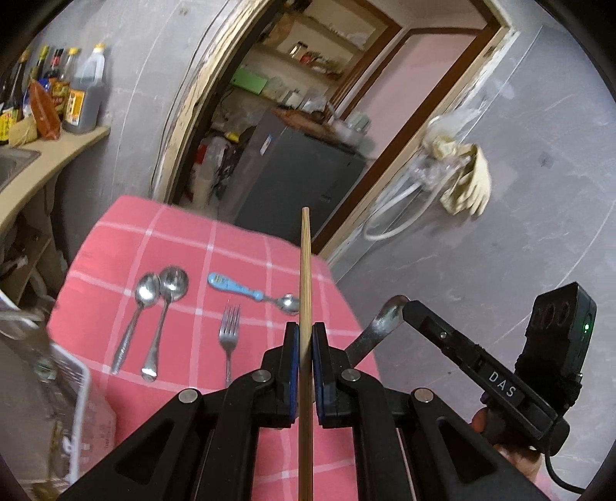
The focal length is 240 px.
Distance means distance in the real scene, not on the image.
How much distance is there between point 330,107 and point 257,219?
2.328 ft

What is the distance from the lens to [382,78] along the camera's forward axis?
1.179 metres

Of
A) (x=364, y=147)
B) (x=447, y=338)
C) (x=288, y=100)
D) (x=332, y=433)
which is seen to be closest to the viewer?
(x=447, y=338)

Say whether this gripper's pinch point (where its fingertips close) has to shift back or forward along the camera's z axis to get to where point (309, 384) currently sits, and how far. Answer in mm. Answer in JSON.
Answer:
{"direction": "back", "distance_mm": 29}

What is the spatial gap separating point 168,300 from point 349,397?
0.275 metres

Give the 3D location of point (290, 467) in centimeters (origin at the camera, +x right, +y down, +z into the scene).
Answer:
(-1.5, 22.3, 19.8)

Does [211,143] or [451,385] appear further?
[211,143]

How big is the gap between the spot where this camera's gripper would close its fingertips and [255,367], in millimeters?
184

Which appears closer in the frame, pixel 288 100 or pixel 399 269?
pixel 399 269

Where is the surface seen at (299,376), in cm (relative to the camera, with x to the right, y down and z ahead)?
(-0.2, 5.0, 10.3)

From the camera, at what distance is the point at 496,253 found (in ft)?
1.692

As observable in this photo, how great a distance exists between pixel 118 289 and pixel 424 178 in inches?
31.51

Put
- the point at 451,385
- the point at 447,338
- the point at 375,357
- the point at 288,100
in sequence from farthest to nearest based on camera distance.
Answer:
the point at 288,100
the point at 375,357
the point at 451,385
the point at 447,338

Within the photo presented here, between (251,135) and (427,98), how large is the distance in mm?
1093

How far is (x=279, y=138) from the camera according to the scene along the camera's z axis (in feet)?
2.981

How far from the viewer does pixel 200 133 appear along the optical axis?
1.160m

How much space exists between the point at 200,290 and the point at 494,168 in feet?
2.860

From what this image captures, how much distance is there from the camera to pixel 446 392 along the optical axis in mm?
542

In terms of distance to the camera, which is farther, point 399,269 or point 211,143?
point 211,143

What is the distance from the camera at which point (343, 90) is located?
1.418 metres

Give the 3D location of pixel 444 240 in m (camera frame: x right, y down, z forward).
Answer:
(0.460, -0.095, 0.682)

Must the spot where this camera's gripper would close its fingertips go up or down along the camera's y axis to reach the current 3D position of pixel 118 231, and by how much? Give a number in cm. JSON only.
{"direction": "up", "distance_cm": 9.0}

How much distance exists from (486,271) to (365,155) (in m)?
0.941

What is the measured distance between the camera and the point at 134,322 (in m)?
0.224

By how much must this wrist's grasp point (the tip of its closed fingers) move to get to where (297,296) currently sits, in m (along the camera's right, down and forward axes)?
(-0.012, 0.010, 0.257)

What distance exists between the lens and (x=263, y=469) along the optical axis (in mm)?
182

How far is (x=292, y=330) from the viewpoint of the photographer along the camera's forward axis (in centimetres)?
10.8
